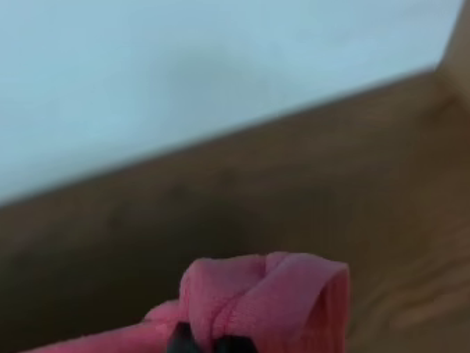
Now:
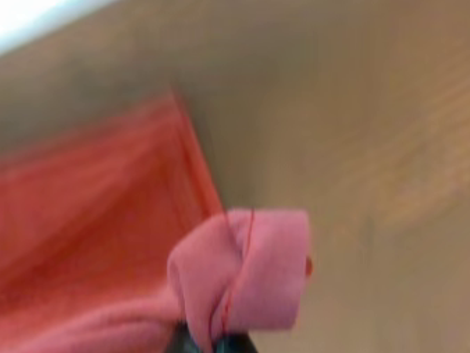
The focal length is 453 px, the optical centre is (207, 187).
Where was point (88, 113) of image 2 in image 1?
[186, 220]
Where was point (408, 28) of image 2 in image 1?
[422, 188]
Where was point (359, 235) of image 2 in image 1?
[380, 333]
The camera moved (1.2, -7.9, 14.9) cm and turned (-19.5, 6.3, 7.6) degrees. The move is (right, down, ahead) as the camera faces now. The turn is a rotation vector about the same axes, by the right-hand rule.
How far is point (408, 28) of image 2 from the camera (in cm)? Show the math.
Match in image 1: (422, 188)
Lens distortion: small
Corrected for the turn = (422, 188) rotated by (19.5, -6.3, -7.6) degrees = (364, 5)
Disparity in x = 364 - 408 = -44 px
Pixels from centre = 364 - 207 = 157 px
Depth = (focal length × move right - pixels from centre × move ahead) / disparity = (453 × 1.2 - 157 × 14.9) / (-44) = (543.6 - 2339.3) / (-44) = -1795.7 / (-44) = 40.8 cm
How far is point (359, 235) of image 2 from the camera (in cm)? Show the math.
Match in image 1: (380, 333)
Lens distortion: small
Corrected for the turn = (380, 333) rotated by (19.5, -6.3, -7.6) degrees = (326, 153)
Disparity in y = 153 - 235 = -82 px
Pixels from centre = 153 - 187 = -34 px
Depth = (focal length × move down - pixels from centre × move ahead) / disparity = (453 × (-7.9) - (-34) × 14.9) / (-82) = (-3578.7 - (-506.6)) / (-82) = -3072.1 / (-82) = 37.5 cm
